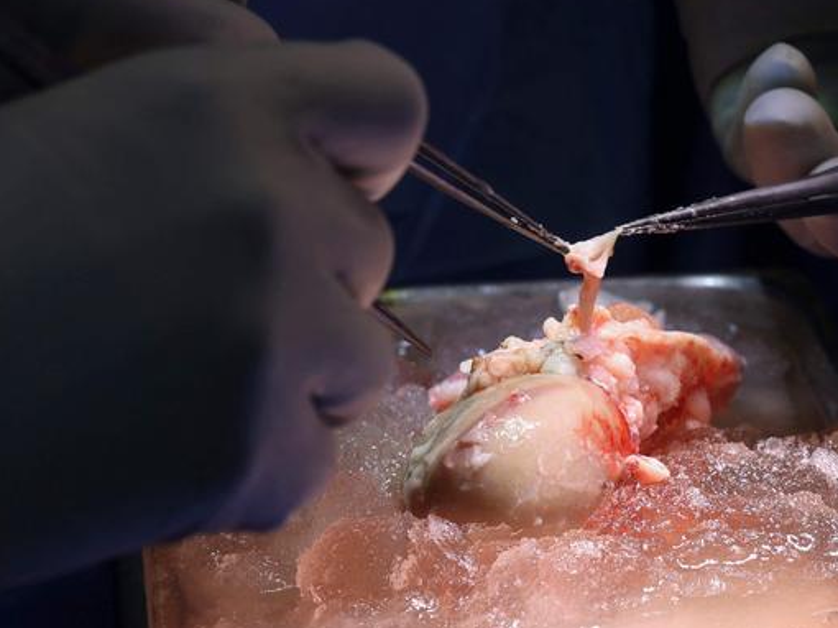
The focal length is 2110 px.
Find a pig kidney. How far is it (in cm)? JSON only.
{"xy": [521, 454], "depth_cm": 63.3}
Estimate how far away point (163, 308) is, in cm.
43.8
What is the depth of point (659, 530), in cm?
63.5
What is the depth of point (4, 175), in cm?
43.4
